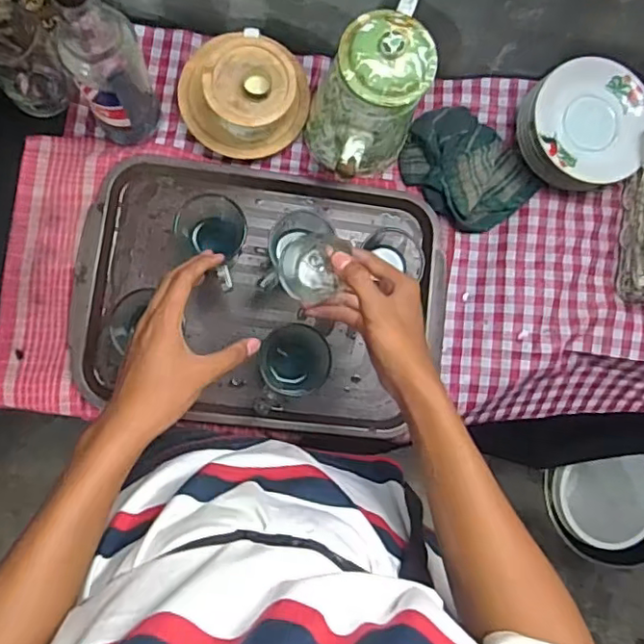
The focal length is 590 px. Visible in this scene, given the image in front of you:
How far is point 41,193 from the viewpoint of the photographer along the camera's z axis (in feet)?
2.315

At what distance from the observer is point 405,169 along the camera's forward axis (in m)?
0.754

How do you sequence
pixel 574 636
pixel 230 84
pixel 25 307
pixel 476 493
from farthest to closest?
pixel 25 307, pixel 230 84, pixel 476 493, pixel 574 636

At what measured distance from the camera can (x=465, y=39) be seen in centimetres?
70.9

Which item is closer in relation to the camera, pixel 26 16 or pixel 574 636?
pixel 574 636

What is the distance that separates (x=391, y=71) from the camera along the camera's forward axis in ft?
1.785

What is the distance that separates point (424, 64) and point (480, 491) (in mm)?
392

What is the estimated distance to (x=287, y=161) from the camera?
73.7cm

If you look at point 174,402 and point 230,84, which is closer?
point 174,402

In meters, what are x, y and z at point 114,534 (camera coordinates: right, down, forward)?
(-0.164, 0.167, 0.477)

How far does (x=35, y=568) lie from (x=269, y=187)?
49.7 cm

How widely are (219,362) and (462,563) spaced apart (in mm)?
231

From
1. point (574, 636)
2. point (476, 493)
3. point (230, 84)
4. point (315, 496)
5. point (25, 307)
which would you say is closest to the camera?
point (574, 636)

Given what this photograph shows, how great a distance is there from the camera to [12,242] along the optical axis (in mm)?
696

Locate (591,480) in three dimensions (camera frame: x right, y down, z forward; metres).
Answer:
(0.636, 0.373, 1.410)

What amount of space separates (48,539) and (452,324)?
0.516m

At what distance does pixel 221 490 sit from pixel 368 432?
0.266 m

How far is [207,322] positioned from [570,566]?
126.6cm

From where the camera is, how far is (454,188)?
719 millimetres

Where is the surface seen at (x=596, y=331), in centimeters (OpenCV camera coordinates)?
(34.1, 1.1, 73.3)

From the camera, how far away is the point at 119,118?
64.0 cm

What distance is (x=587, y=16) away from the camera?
2.055 feet

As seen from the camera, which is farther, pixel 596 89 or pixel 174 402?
pixel 596 89
